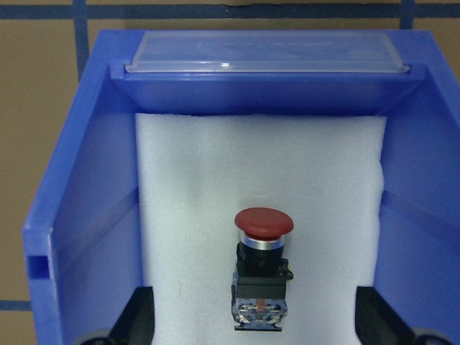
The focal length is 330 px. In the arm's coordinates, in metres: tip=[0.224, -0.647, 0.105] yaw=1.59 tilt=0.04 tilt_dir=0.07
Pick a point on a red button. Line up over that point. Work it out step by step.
Red button: at (266, 224)
Spot straight below the gripper: (251, 252)
Gap right in the picture ≈ 0.009 m
Gap up in the picture ≈ 0.018 m
Picture right, in the arm's axes = (cos(yaw), sin(yaw)) = (cos(1.59), sin(1.59)) = (-0.019, 1.000)
Picture up, in the arm's axes = (-sin(yaw), cos(yaw)) = (-1.000, -0.019)
Move = gap right × picture right + gap up × picture up = 0.009 × (-0.019, 1.000) + 0.018 × (-1.000, -0.019) = (-0.018, 0.009) m
Goal = tip + move = (0.224, -0.647) + (-0.018, 0.009) = (0.206, -0.638) m
Distance to move = √((-0.018)² + 0.009²) = 0.02012 m
Lined up already (within 0.02 m)? 0.02012 ≥ 0.02, so no
